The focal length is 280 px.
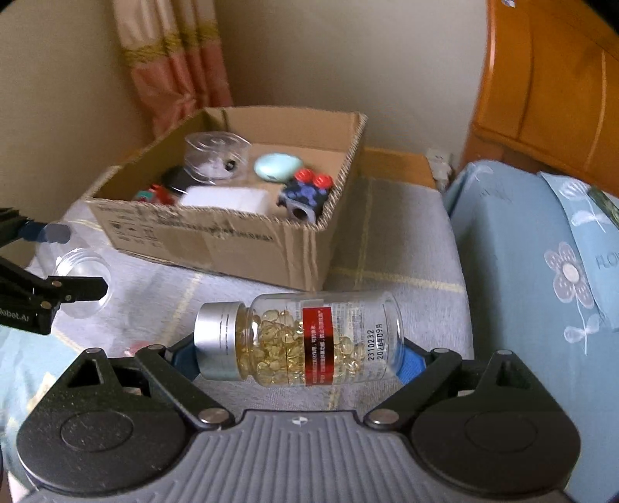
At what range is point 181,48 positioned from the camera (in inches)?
18.75

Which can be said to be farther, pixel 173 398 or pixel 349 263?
pixel 349 263

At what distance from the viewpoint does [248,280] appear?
25.6 cm

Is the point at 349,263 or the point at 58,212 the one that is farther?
the point at 58,212

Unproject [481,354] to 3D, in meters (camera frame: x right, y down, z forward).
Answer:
(0.271, 0.132, 0.351)

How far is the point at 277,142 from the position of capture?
0.398 m

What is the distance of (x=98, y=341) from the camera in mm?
218

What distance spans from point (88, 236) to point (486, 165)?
0.798m

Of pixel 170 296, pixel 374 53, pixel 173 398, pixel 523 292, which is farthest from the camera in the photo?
pixel 374 53

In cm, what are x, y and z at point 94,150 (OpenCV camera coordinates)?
(-50.6, -28.5, 53.8)

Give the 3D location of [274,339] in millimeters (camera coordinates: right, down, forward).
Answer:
(-9, 28, 106)

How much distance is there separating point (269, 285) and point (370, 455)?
211 millimetres

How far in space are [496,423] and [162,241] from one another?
0.267 metres

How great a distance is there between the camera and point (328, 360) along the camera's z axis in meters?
0.104

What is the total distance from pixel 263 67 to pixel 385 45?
38.5cm

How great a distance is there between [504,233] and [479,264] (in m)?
0.076

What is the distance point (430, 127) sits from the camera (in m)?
0.749

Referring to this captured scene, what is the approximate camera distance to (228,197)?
24.7 centimetres

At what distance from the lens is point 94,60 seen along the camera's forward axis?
415 mm

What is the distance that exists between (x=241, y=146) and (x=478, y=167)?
0.558 m

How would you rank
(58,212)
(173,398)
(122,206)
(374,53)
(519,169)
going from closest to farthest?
(173,398)
(122,206)
(58,212)
(519,169)
(374,53)

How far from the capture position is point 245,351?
0.348ft

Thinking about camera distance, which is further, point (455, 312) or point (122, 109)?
point (122, 109)
